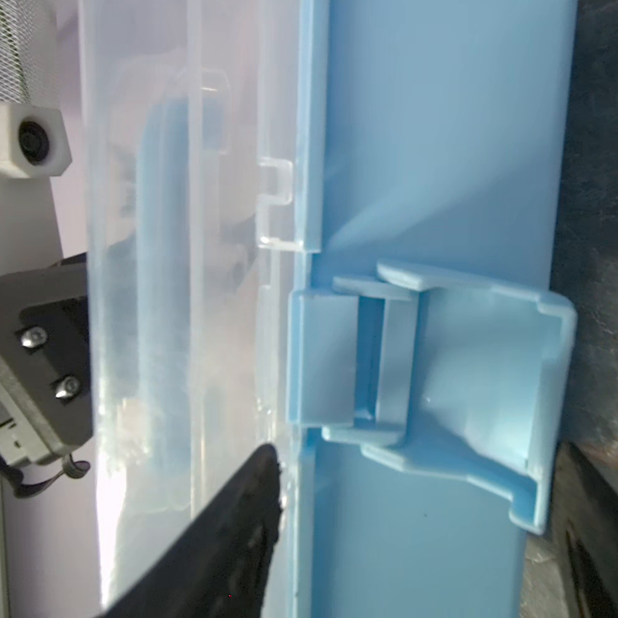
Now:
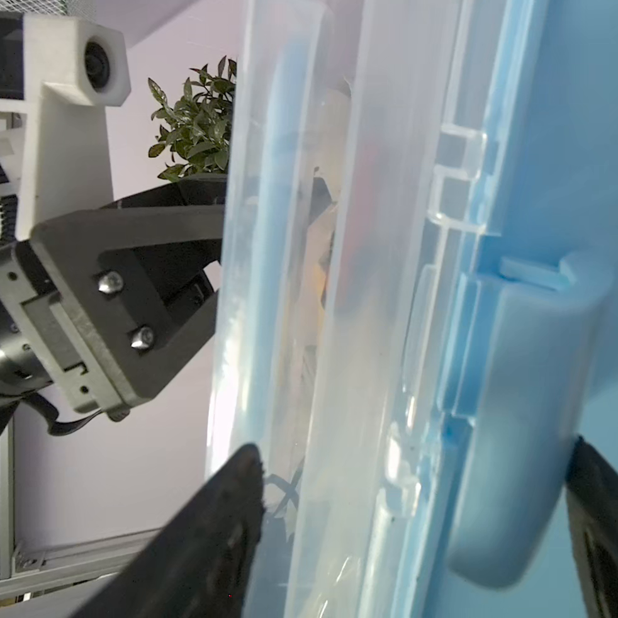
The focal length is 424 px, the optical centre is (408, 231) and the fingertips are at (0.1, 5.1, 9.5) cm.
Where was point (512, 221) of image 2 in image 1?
[339, 237]
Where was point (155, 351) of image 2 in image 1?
[79, 398]
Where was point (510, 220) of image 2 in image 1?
[331, 236]
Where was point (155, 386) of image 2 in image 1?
[82, 432]
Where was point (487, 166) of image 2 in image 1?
[296, 189]
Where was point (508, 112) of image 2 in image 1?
[306, 139]
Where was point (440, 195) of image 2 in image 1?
[267, 221]
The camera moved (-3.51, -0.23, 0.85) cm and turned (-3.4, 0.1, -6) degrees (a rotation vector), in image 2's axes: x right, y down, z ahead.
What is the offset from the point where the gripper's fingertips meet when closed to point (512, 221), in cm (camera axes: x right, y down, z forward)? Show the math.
Same point in image 1: (339, 237)
Lens distortion: small
Without the rotation = (339, 237) rotated by (3.4, -0.1, 6) degrees = (339, 205)
Parallax in x = 339 − 512 = -173 px
Pixels from centre = 339 − 408 = -69 px
Depth = (focal length × move right − pixels from centre × move ahead) / parallax = (424 × (-3.51) − (-69) × 0.85) / (-173) = (-1488.24 − (-58.65)) / (-173) = -1429.59 / (-173) = 8.3 cm
Right of the camera = (x − centre x) × depth / focal length = (512 − 408) × 8.3 / 424 = 2.0 cm
Down from the camera = (y − centre y) × depth / focal length = (221 − 231) × 8.3 / 424 = -0.2 cm
Offset = (right, down, depth) − fingertips = (2.0, -0.2, 8.3) − (0.1, 5.1, 9.5) = (1.9, -5.3, -1.2) cm
Between the fingers? no
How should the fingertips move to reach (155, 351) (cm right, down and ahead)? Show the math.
Same point in image 1: (79, 398)
Lens distortion: small
Without the rotation = (79, 398) rotated by (3.4, -0.1, 6) degrees = (70, 335)
Parallax in x = 70 − 155 = -85 px
Pixels from centre = 70 − 408 = -338 px
Depth = (focal length × move right − pixels from centre × move ahead) / parallax = (424 × (-3.51) − (-338) × 0.85) / (-85) = (-1488.24 − (-287.3)) / (-85) = -1200.94 / (-85) = 14.1 cm
Right of the camera ≈ -8.4 cm
Down from the camera ≈ 3.7 cm
Offset = (right, down, depth) − fingertips = (-8.4, 3.7, 14.1) − (0.1, 5.1, 9.5) = (-8.5, -1.4, 4.6) cm
Between the fingers? no
